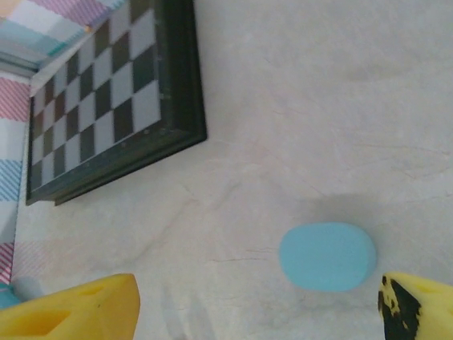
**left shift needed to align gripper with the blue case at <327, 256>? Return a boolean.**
false

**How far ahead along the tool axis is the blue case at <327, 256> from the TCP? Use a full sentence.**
Along where the gripper points, the separation between its tips and the blue case at <327, 256> is 80 millimeters.

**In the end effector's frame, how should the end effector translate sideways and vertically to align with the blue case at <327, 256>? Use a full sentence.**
The alignment correction needed for the blue case at <327, 256> in the gripper's own frame is 43 millimeters to the right and 57 millimeters down.

